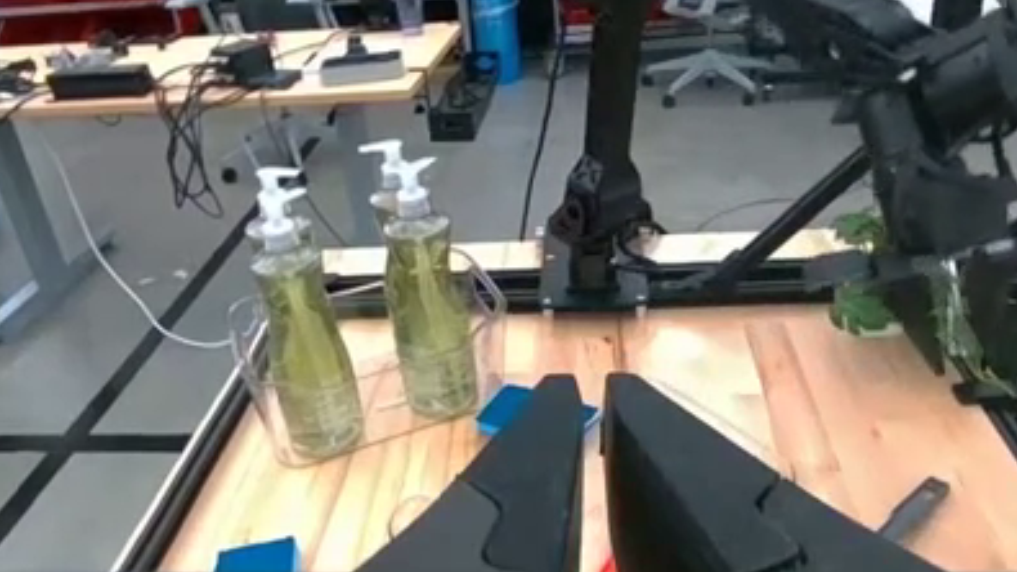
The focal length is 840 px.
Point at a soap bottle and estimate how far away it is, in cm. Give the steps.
Position in the image: (428, 315)
Edge pixels: (399, 161), (449, 416)
Apparent span = √((449 - 399)² + (416 - 161)²) = 260 px
True span ≈ 25.3 cm
Distance from the camera = focal length · true span / apparent span = 840 · 25.3 / 260 = 81.7 cm
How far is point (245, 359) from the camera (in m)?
0.785
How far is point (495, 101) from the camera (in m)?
4.332
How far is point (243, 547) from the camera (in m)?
0.695
